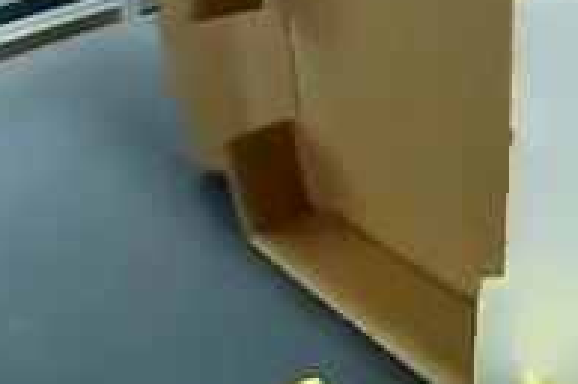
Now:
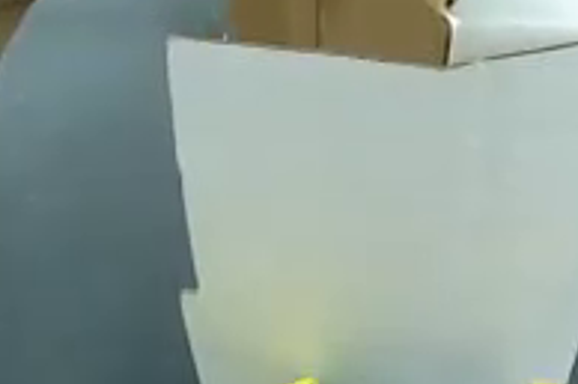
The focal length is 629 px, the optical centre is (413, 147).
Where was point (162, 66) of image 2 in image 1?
[82, 149]
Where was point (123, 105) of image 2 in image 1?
[62, 198]
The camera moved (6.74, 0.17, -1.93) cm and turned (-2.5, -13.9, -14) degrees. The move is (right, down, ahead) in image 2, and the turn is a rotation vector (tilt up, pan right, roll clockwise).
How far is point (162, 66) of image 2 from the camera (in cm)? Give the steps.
Match in image 1: (82, 149)
Lens distortion: too large to triangulate
Depth by eye ~ 41.8 cm
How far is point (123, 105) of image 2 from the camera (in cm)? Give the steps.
Match in image 1: (62, 198)
Lens distortion: too large to triangulate
Depth by eye ~ 36.2 cm
